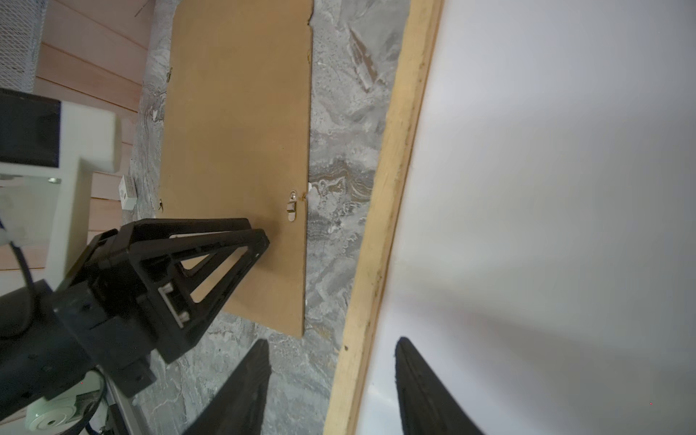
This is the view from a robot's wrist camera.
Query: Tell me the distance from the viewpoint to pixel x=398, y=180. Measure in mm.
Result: Looks like 125 millimetres.
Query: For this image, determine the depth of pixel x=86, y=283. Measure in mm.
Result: Somewhere near 110 millimetres.
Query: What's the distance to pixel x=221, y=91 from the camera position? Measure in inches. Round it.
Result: Maybe 11 inches.
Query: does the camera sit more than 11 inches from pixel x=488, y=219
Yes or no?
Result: No.
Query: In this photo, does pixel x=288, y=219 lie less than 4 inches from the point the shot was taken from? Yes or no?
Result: No.
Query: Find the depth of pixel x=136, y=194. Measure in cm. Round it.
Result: Looks like 43 centimetres.
